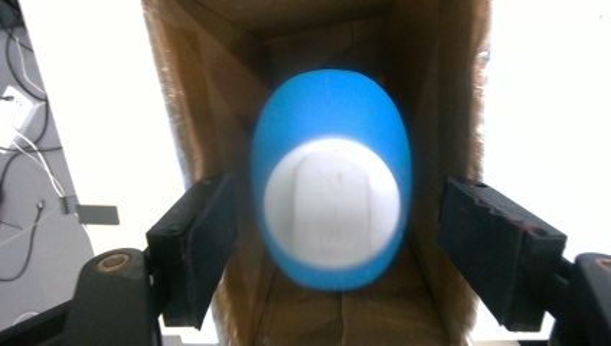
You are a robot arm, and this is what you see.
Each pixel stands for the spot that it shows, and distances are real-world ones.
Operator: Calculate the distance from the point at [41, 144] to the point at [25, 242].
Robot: approx. 0.403 m
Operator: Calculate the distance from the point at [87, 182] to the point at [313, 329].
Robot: approx. 0.305 m
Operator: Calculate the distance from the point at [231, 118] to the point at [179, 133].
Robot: approx. 0.048 m
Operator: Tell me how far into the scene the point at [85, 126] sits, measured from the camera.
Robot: approx. 0.309 m
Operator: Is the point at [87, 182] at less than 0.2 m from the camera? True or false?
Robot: false
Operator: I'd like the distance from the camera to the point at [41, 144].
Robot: approx. 1.020 m
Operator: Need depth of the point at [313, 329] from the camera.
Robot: approx. 0.145 m
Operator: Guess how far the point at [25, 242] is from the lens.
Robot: approx. 1.140 m
